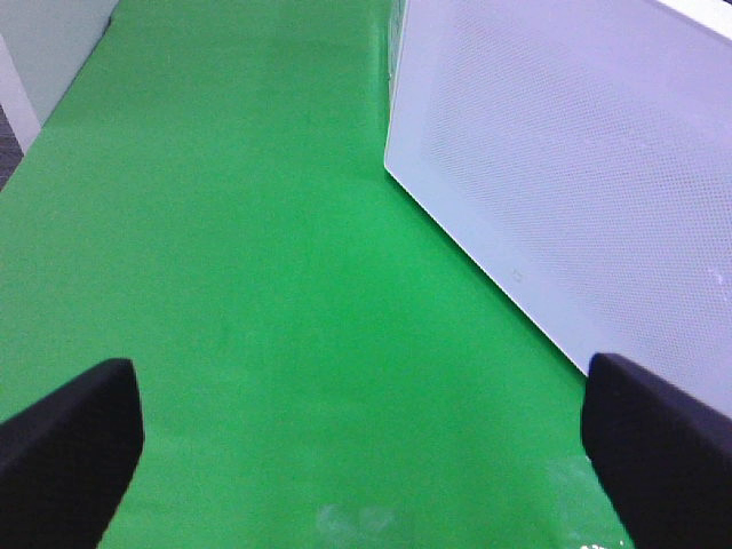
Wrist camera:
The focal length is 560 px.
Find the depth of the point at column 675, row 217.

299 mm.

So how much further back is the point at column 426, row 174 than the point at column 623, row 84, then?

187 mm.

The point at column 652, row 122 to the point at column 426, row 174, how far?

215 mm.

